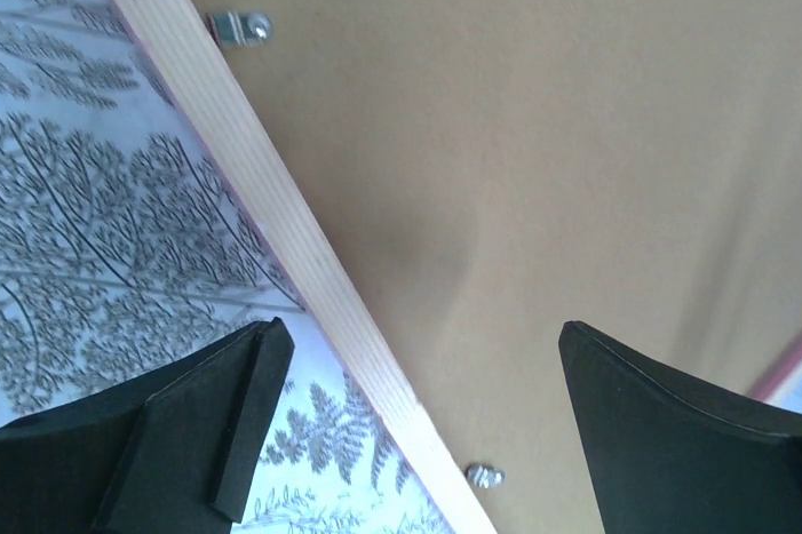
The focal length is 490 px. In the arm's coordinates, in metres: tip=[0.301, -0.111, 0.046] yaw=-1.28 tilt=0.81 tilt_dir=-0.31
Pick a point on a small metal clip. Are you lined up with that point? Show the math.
Small metal clip: pixel (240, 30)
Spot straight below the gripper: (379, 301)
Error right in the image ~ -0.041 m
Error up in the image ~ 0.084 m
Image right, in the arm's axes = (cos(yaw), sin(yaw)) = (cos(-1.28), sin(-1.28)) = (0.287, -0.958)
Image up, in the arm's axes = (-sin(yaw), cos(yaw)) = (0.958, 0.287)
Move = error right * image right + error up * image up = -0.041 * (0.287, -0.958) + 0.084 * (0.958, 0.287) = (0.069, 0.063) m
Target = tip + move = (0.301, -0.111) + (0.069, 0.063) = (0.370, -0.048) m
Distance to move = sqrt(0.069**2 + 0.063**2) = 0.093 m
Lined up (within 0.02 m)? 0.093 >= 0.02, so no
